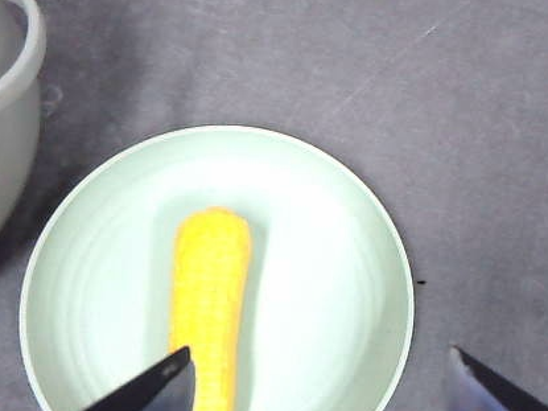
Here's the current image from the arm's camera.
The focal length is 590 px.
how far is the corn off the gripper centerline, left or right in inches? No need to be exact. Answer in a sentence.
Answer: Lining my fingers up with the corn takes a sideways move of 2 in left.
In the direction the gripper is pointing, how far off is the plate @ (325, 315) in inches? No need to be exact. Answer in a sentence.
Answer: The plate lies ahead of the gripper tips, along the gripper axis, by 7 in.
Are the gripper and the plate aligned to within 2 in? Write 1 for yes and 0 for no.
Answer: 0
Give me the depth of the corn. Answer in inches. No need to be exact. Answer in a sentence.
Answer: In this image, the depth of the corn is roughly 11 in.
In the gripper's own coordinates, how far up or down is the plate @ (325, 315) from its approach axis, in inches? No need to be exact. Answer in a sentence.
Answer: The up/down offset of the plate @ (325, 315) from the tool axis, in gripper coordinates, is 3 in down.
